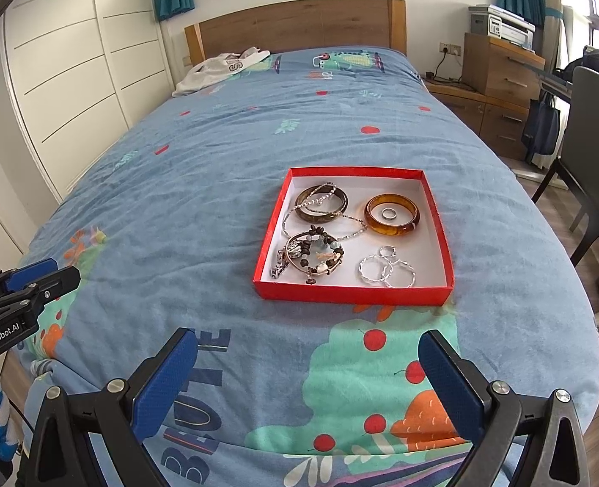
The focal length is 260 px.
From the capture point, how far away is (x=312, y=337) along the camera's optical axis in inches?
9.25

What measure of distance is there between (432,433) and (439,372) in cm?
15.0

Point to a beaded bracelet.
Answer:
(314, 254)

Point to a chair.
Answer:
(598,153)

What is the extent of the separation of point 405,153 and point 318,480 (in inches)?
20.12

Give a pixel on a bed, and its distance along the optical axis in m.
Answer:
(226,170), 0.480 m

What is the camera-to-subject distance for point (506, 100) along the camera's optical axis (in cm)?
109.1

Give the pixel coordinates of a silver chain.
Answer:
(347, 225)

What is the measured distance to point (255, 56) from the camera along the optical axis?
4.095ft

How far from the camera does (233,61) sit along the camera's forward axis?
123.8cm

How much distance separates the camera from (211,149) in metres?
0.554

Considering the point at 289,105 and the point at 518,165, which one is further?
the point at 518,165

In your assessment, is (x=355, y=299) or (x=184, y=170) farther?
(x=184, y=170)

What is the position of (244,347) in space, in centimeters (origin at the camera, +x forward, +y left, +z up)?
(24.3, 5.6, -10.3)

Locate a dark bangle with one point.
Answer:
(321,208)

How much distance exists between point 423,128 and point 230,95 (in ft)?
2.635

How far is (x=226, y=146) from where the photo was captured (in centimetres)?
55.4

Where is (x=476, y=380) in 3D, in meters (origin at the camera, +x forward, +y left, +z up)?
(0.061, -0.056, -0.043)

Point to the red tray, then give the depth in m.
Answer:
(266,237), 0.301 m

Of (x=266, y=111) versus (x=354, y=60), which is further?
(x=354, y=60)

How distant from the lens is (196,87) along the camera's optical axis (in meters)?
1.237

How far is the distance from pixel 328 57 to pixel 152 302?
1.441 m

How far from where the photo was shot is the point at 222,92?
3.443ft
